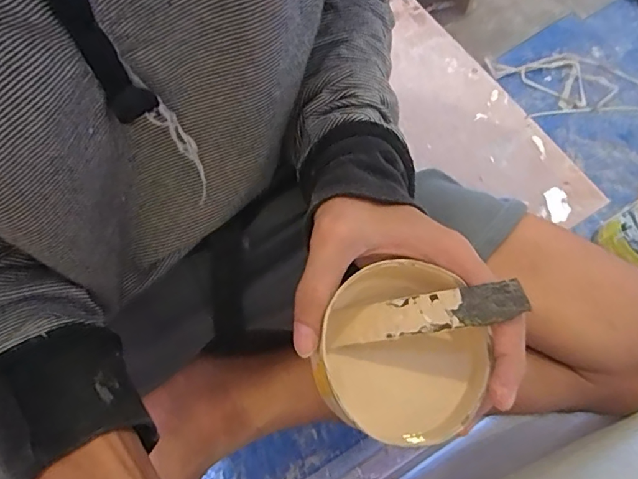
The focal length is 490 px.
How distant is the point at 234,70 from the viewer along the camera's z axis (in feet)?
0.916

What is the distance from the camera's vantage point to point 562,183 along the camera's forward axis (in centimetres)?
57.0

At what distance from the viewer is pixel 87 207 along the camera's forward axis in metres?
0.274

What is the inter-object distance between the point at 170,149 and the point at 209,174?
29 mm

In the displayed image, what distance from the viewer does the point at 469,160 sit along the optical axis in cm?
59.2

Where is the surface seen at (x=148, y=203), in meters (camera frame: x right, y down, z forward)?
(-0.117, -0.025, 0.334)

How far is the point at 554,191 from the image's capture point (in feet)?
1.858

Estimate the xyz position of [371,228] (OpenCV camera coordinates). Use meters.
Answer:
(0.027, -0.006, 0.252)

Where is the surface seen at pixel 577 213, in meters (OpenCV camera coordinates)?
(0.296, -0.030, 0.557)

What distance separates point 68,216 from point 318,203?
5.35 inches

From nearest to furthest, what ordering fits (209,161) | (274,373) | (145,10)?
(145,10)
(209,161)
(274,373)

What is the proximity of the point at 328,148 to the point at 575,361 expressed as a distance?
10.69 inches

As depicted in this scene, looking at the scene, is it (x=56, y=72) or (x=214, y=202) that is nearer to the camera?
(x=56, y=72)

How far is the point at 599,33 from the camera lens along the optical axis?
139.8 cm

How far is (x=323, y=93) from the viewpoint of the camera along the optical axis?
0.321 m

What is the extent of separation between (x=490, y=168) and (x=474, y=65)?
0.490ft

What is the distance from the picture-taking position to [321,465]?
1000 mm

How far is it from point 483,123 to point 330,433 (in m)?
0.721

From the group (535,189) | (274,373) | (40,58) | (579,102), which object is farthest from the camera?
(579,102)

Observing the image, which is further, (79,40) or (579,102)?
(579,102)

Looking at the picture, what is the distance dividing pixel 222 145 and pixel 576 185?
44.3 cm

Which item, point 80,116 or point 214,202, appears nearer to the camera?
point 80,116

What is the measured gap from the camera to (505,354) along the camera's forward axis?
0.222 m
